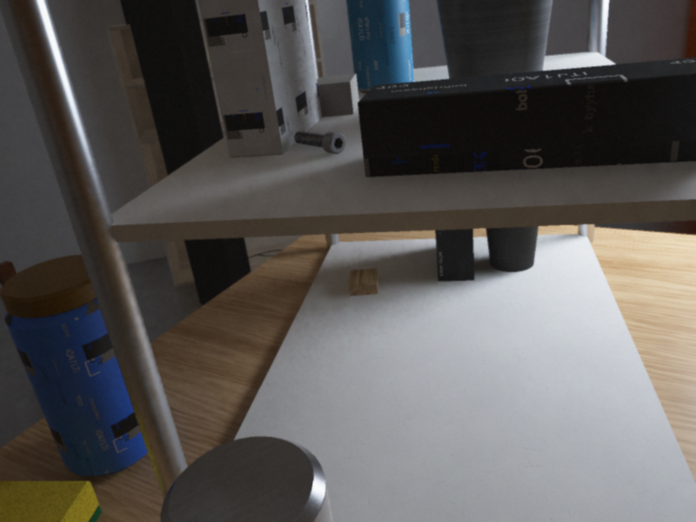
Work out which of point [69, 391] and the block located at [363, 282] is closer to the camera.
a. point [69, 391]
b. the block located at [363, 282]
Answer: a.
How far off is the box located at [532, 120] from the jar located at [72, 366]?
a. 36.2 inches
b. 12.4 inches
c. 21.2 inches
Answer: b.
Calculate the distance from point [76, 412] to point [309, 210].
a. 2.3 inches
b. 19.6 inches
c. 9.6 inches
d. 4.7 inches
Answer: c.
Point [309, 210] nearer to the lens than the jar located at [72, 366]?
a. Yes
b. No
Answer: a.
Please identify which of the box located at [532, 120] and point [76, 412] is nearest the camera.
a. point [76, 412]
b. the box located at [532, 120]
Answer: b.
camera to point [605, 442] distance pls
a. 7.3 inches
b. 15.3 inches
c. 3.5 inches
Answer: b.
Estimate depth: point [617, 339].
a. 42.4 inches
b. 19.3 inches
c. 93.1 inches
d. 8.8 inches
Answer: b.
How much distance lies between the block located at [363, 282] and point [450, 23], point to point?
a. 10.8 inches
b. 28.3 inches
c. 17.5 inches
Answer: a.
